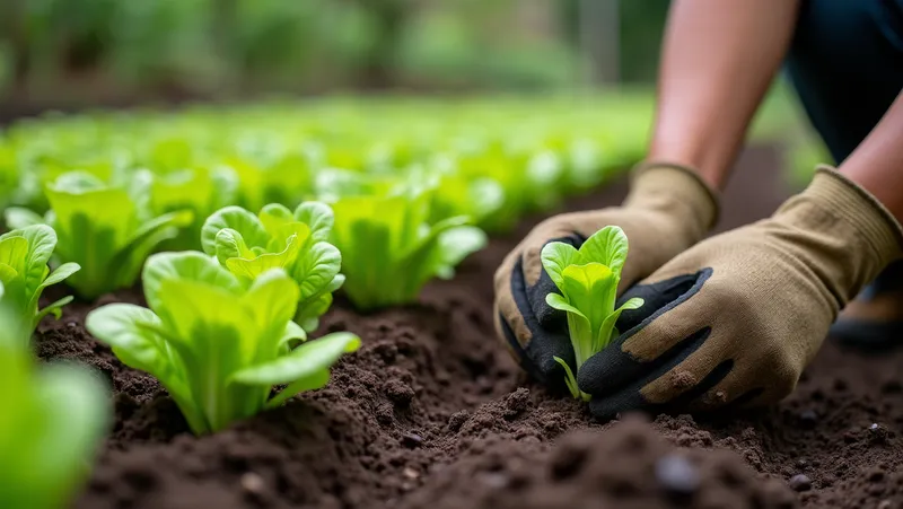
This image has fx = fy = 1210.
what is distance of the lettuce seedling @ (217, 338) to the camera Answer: 0.631 m
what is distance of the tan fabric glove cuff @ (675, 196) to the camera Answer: 0.919 m
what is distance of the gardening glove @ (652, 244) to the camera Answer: 0.850 m
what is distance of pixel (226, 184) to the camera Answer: 0.975 m
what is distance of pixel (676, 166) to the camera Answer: 0.928 m
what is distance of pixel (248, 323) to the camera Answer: 0.629 m
